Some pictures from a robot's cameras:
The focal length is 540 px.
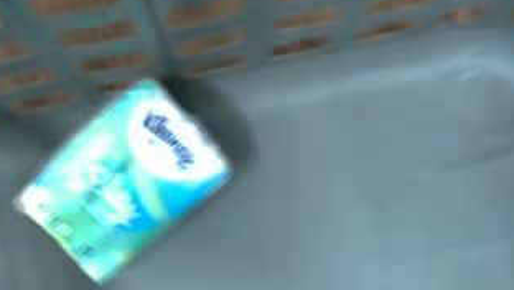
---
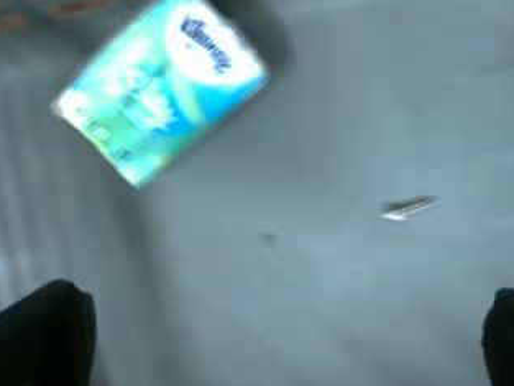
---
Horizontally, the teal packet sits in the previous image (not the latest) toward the left.
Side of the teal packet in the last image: left.
